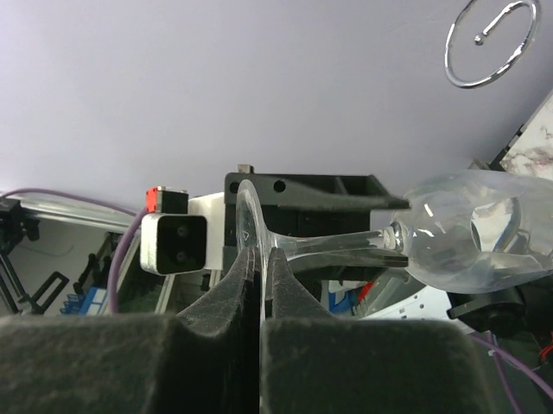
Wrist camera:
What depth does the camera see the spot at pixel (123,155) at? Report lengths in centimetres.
Its depth is about 64 centimetres.
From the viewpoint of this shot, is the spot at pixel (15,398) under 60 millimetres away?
yes
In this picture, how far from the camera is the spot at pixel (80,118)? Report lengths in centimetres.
59 centimetres, roughly.
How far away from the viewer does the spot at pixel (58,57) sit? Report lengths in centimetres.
Around 53 centimetres.
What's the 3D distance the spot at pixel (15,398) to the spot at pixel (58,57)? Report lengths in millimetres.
Around 646 millimetres, point to point.
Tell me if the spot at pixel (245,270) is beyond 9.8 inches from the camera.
no
